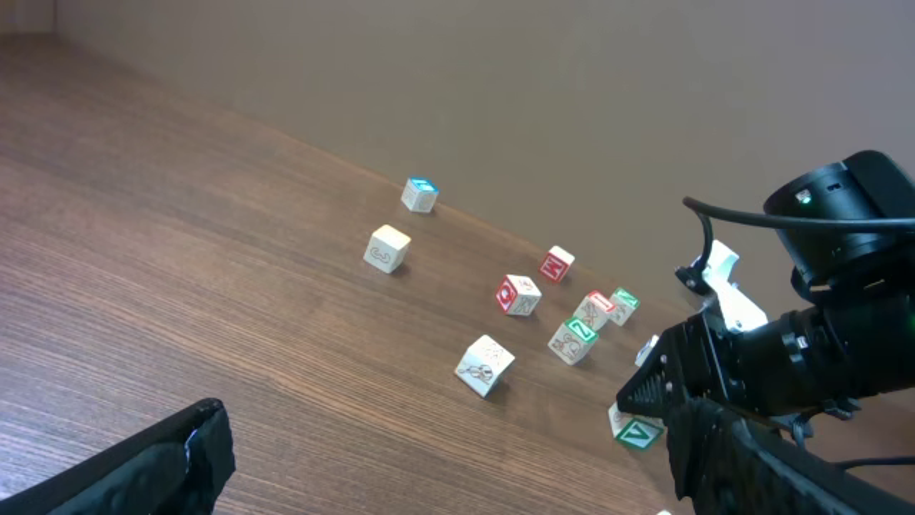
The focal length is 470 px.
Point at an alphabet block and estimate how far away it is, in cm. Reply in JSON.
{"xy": [575, 339], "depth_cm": 43.1}
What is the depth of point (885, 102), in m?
0.512
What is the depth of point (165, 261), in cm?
33.1
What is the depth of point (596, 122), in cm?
55.5
